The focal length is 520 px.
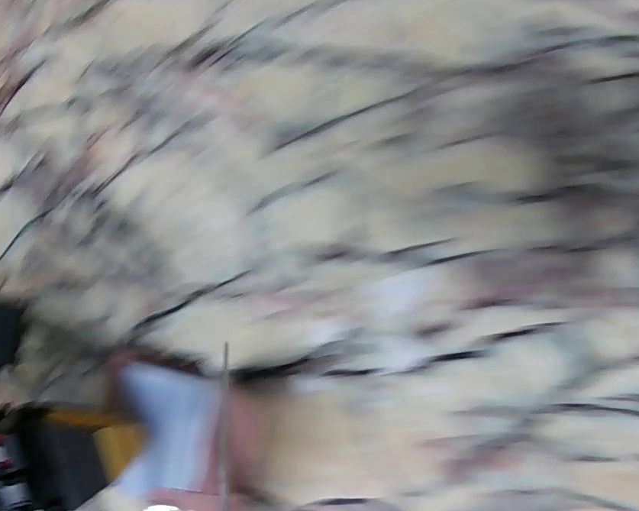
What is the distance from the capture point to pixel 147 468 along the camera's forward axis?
0.31m

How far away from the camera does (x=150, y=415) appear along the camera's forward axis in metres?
0.31

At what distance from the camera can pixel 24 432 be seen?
0.25m

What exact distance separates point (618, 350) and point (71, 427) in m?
0.31

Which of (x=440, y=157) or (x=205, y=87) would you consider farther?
(x=205, y=87)

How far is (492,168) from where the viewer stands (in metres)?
0.28

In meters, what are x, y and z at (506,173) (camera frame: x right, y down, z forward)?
(0.107, -0.047, 0.273)

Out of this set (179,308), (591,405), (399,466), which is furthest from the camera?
(179,308)

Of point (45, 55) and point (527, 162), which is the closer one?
point (527, 162)

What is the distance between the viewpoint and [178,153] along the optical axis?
0.35 metres

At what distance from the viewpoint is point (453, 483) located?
25.2 cm

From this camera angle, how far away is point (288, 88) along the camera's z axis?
0.33 m

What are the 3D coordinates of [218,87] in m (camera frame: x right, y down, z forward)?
(-0.068, -0.121, 0.349)

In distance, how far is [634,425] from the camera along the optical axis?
224 millimetres

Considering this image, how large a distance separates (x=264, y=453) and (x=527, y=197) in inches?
8.41

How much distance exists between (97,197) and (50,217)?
57 mm

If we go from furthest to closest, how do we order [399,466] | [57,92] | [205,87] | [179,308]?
1. [57,92]
2. [205,87]
3. [179,308]
4. [399,466]

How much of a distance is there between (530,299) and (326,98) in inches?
6.81

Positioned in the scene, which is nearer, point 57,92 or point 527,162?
point 527,162

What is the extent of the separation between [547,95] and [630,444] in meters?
0.20

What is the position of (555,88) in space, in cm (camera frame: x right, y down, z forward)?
(14.6, -10.1, 27.0)

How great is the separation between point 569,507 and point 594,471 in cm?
2.4

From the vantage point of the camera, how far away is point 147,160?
14.17 inches
